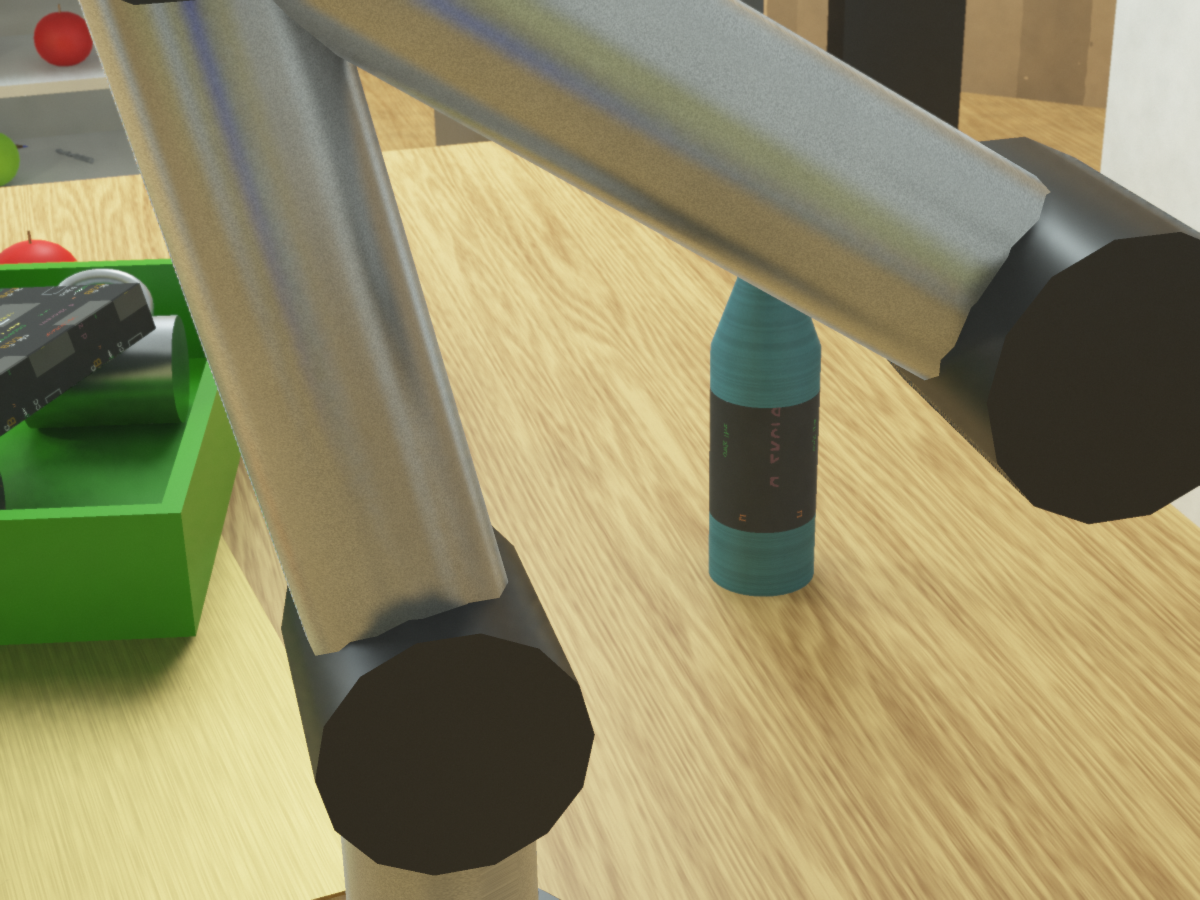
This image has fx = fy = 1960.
Kindly provide the distance between the bottle located at (x=763, y=445) and the spot at (x=785, y=579). I need it in inches. Format: JSON
=> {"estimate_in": 3.3}
Which of the bottle located at (x=763, y=445) and the spot at (x=955, y=139) is the camera farther from? Format: JSON
=> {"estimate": "bottle located at (x=763, y=445)"}
Where along the depth axis is the spot at (x=147, y=495), counting from the camera (inches)? Format: JSON
=> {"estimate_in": 47.4}
What is the distance between the camera and the spot at (x=108, y=557) (inches)? Format: JSON
=> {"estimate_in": 40.6}
What's the distance to the spot at (x=785, y=579) from the camera position (inches)? Format: JSON
=> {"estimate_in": 42.8}
Does the spot at (x=327, y=611) fall at a range of less than 54 in from the camera? Format: JSON
=> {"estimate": true}
Say how far the spot at (x=147, y=495) is from the spot at (x=692, y=417). I need it in inches. Format: JSON
=> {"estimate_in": 14.1}
